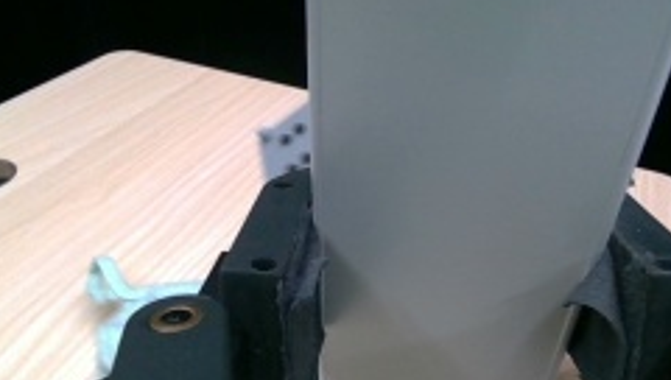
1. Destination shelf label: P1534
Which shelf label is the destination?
The destination shelf label is P1534.
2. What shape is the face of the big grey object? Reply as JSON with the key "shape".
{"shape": "roughly rectangular"}
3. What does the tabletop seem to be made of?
Light-coloured wood
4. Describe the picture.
A black gripper holds a large, smooth grey object above a light wooden table, with a pale teal item and a grey piece with dark holes behind it.
5. what is distance of the spot located at x=468, y=135 to the camera
[inches]
2.8 inches.
